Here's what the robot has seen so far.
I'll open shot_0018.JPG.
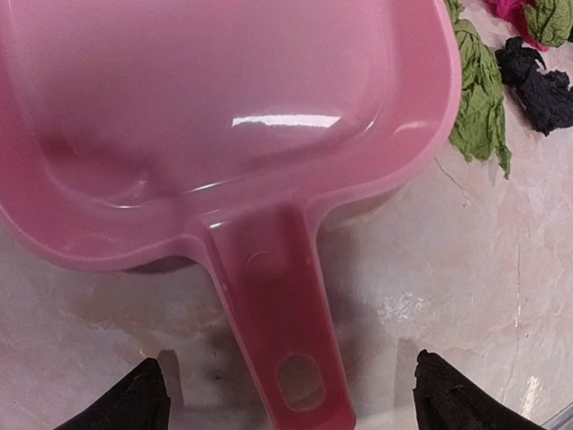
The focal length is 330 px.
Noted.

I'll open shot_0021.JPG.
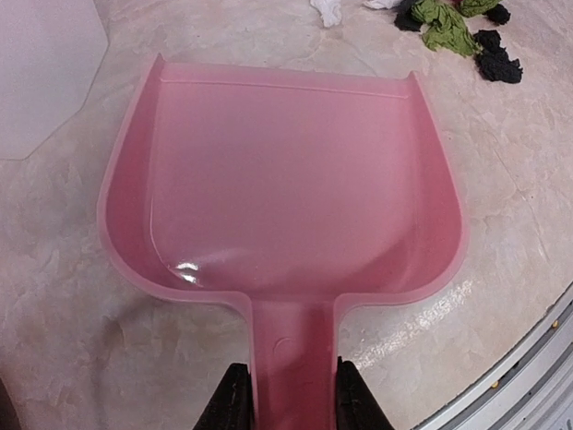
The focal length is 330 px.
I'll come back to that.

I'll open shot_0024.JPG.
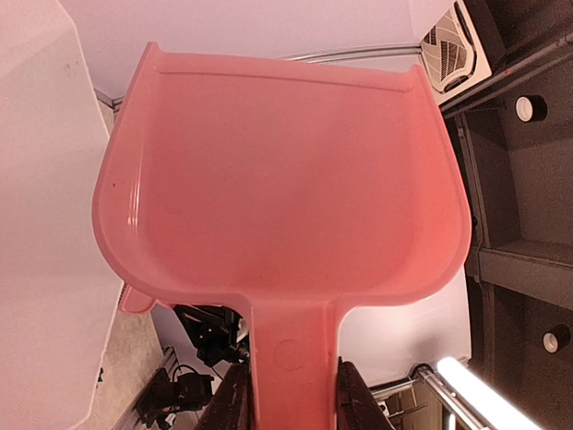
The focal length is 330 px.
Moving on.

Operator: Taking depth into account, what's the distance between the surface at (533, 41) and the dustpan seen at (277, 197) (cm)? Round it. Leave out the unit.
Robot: 277
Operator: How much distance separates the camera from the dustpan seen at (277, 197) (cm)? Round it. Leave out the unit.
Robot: 14
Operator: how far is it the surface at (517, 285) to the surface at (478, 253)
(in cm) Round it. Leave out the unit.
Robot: 64
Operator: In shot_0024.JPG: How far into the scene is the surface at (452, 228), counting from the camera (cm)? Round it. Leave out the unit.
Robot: 12
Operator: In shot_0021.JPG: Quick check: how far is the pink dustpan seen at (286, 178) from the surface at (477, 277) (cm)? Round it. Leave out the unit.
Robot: 14
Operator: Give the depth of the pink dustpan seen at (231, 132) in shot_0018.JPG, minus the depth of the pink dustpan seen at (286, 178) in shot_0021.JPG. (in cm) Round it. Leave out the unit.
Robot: -4
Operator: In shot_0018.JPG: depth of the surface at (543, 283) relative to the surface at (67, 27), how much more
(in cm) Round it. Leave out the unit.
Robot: 3
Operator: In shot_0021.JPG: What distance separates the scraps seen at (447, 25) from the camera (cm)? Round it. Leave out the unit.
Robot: 22
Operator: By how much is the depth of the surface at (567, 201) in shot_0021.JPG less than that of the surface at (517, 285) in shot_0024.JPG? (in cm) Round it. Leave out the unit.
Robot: 221
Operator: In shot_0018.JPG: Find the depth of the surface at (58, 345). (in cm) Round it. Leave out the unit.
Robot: 10
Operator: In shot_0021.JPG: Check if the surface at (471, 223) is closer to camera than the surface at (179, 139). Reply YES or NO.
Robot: NO
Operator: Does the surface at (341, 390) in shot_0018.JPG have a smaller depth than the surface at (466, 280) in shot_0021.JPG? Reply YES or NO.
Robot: YES
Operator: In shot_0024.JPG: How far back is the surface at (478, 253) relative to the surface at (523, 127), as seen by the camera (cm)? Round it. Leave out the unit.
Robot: 71
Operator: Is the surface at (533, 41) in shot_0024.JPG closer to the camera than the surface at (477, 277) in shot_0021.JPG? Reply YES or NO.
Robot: NO
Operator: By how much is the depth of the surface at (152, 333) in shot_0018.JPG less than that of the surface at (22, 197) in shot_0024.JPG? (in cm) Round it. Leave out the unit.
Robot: 7
